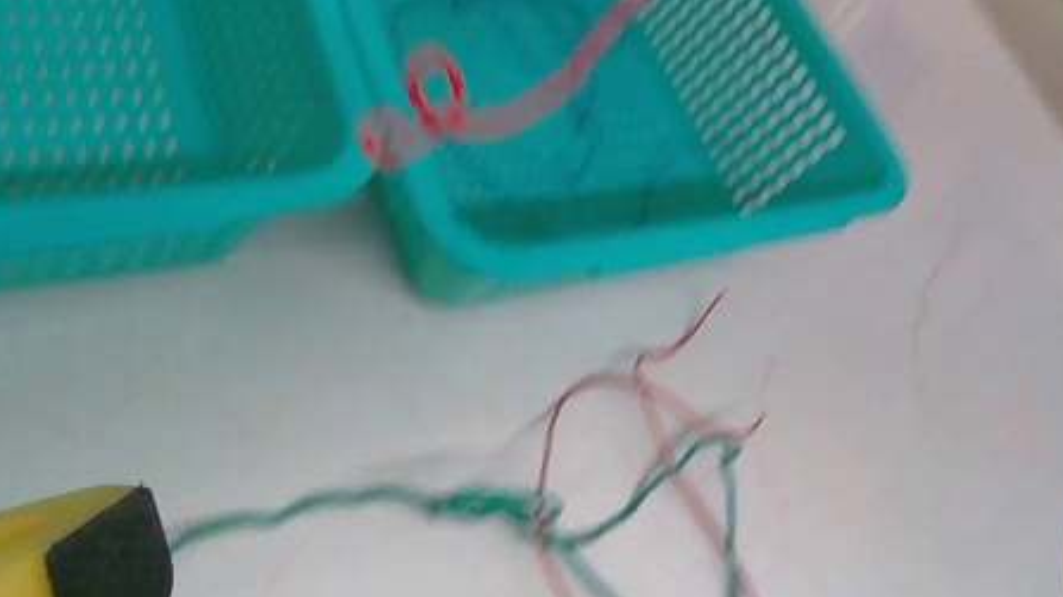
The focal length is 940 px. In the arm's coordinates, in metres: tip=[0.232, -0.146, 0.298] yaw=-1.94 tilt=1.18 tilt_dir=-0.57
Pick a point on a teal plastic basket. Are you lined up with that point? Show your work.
Teal plastic basket: pixel (93, 53)
Where the gripper would land, going straight down: below the image
Error right in the image ≈ -0.129 m
Error up in the image ≈ 0.281 m
Image right, in the arm's axes = (cos(yaw), sin(yaw)) = (cos(-1.94), sin(-1.94)) = (-0.361, -0.933)
Image up, in the arm's axes = (-sin(yaw), cos(yaw)) = (0.933, -0.361)
Move = error right * image right + error up * image up = -0.129 * (-0.361, -0.933) + 0.281 * (0.933, -0.361) = (0.309, 0.019) m
Target = tip + move = (0.232, -0.146) + (0.309, 0.019) = (0.541, -0.127) m
Distance to move = sqrt(0.309^2 + 0.019^2) = 0.310 m
Lined up (within 0.02 m)? 0.310 >= 0.02, so no
